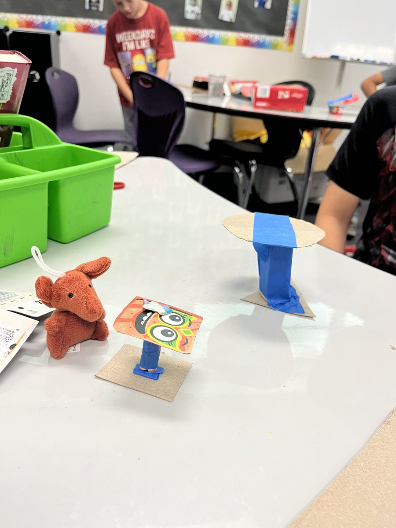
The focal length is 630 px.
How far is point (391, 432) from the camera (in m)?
0.66
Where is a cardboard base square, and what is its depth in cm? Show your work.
Location: (140, 382)
Edges: (101, 368), (184, 380)
Size in pixels = √((184 − 101)² + (380 − 368)²) = 84 px
Physical size ≈ 9.4 cm
Distance = focal length × physical size / size in pixels = 630 × 9.4 / 84 = 70.5 cm
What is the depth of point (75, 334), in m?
0.73
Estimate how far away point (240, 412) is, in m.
0.67
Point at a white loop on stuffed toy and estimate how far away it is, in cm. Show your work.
Location: (43, 264)
Edges: (31, 249), (58, 277)
Size in pixels = √((58 − 31)² + (277 − 249)²) = 39 px
Physical size ≈ 4.7 cm
Distance = focal length × physical size / size in pixels = 630 × 4.7 / 39 = 75.9 cm
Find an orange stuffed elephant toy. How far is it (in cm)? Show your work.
Location: (71, 304)
Edges: (64, 354), (71, 270)
Size in pixels = √((71 − 64)² + (354 − 270)²) = 84 px
Physical size ≈ 9.8 cm
Distance = focal length × physical size / size in pixels = 630 × 9.8 / 84 = 73.5 cm
